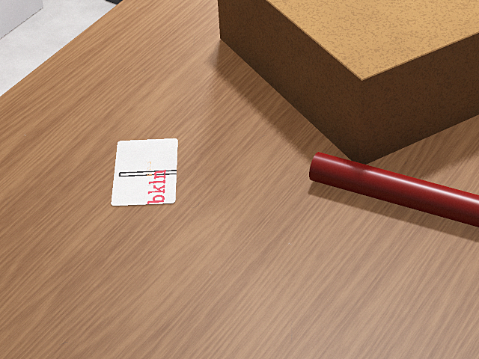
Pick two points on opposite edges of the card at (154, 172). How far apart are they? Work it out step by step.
Actual size ≈ 5.3 cm
Opposite edges: (114, 172), (176, 172)
Size in the image = 176 - 114 = 62 px
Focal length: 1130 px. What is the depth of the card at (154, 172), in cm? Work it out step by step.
Depth = focal length · actual size / size in the image = 1130 · 5.3 / 62 = 96.6 cm
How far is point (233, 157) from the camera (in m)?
0.991
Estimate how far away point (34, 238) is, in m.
0.925
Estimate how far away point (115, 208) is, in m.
0.948
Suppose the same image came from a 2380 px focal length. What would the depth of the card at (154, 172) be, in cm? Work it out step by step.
Depth = focal length · actual size / size in the image = 2380 · 5.3 / 62 = 203.5 cm
